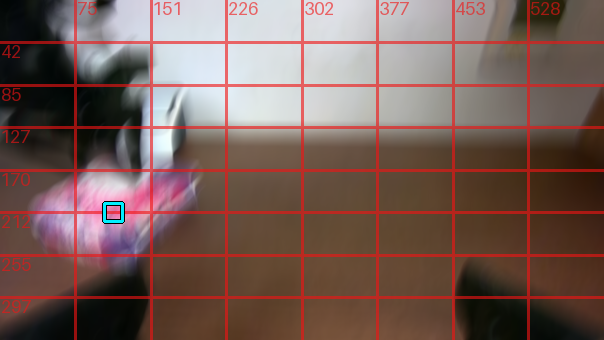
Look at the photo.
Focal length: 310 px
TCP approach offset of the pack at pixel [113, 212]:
187 mm.
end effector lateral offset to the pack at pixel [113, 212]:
Left 188 mm.
